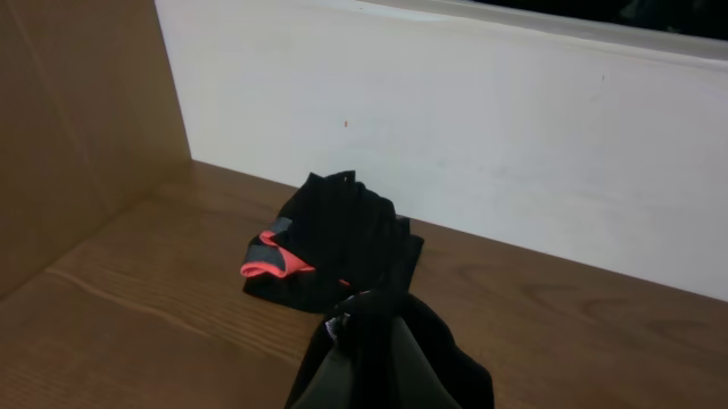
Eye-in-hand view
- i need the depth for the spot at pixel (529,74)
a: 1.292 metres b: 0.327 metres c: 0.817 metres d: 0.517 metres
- d
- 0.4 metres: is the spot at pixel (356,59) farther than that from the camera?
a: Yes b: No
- a
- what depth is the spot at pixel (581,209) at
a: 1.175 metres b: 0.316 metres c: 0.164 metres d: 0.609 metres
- d
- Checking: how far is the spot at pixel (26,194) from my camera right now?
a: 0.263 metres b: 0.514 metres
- b
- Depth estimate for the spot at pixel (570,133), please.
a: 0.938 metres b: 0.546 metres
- b
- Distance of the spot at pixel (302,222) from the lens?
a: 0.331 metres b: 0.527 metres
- b
